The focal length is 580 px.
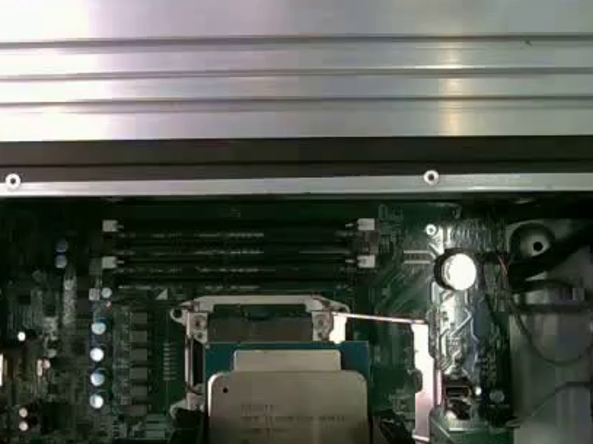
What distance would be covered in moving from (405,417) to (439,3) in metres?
0.255

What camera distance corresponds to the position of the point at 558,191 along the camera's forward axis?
7.61 inches

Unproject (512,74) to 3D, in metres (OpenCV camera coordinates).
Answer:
(0.136, -0.094, 0.372)

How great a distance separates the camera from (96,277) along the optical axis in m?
0.328

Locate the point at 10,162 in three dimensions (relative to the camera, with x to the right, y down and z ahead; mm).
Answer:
(-94, -20, 183)

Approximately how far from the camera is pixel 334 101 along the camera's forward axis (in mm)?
365

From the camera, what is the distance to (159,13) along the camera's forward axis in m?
0.361

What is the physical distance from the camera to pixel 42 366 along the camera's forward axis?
1.060 feet

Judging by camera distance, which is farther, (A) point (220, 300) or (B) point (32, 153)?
(A) point (220, 300)

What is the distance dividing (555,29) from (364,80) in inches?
4.97

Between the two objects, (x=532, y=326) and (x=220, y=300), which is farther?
(x=532, y=326)

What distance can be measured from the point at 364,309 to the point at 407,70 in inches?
6.02

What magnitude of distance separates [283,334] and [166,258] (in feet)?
0.261

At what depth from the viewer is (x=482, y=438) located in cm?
33.8

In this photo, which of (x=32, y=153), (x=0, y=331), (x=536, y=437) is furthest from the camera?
(x=536, y=437)

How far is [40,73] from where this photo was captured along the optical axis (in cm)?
35.6

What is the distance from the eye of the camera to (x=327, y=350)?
159mm
